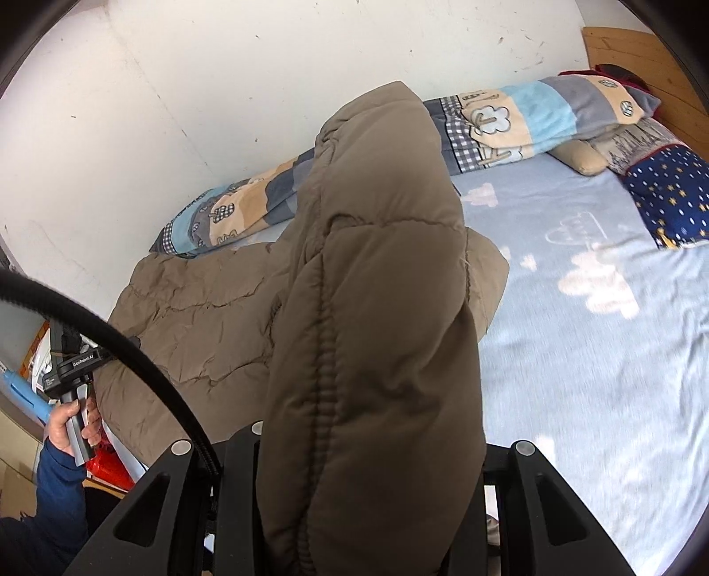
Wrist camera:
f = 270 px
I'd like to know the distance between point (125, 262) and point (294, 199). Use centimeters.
About 77.4cm

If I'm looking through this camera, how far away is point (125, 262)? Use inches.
About 32.4in

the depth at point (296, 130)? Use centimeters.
About 99.4cm

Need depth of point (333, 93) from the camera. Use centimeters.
About 84.2cm

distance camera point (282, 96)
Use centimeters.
About 87.4cm

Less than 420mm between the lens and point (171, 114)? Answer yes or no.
No

